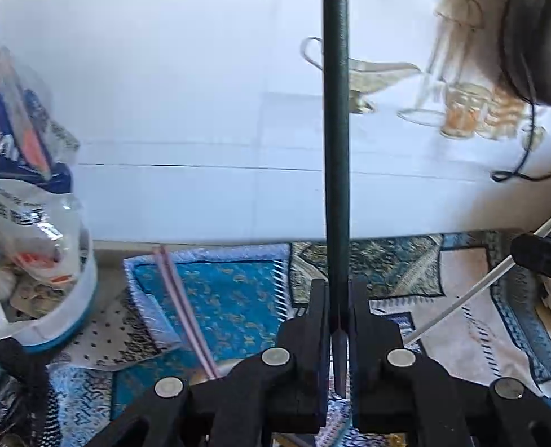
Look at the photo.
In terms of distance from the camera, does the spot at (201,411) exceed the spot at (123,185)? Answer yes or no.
No

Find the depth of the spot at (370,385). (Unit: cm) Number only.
7

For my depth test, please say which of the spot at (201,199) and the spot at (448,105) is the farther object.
spot at (201,199)

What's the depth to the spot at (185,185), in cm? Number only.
42

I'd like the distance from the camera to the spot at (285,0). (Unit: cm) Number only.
28

